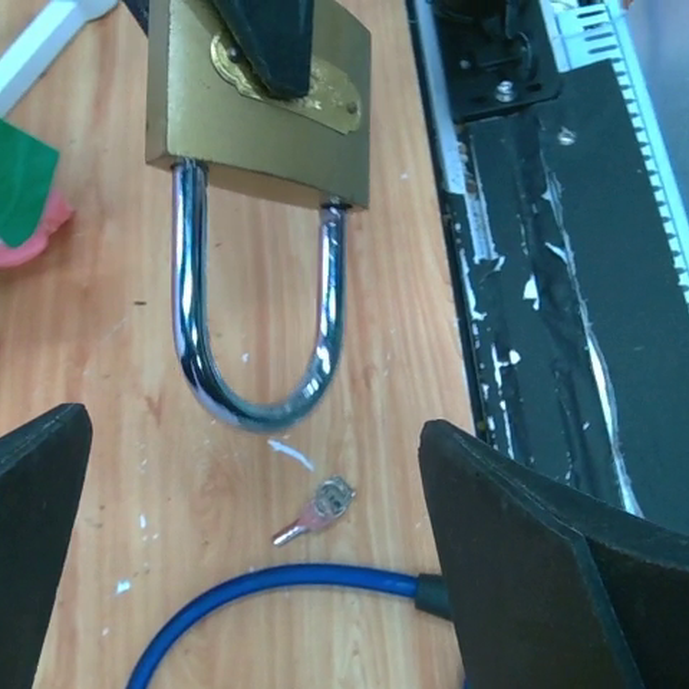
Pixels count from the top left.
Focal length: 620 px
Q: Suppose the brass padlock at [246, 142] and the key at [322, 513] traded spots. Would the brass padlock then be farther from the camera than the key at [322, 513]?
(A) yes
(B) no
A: (A) yes
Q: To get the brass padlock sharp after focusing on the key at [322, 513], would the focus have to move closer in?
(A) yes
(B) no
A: (A) yes
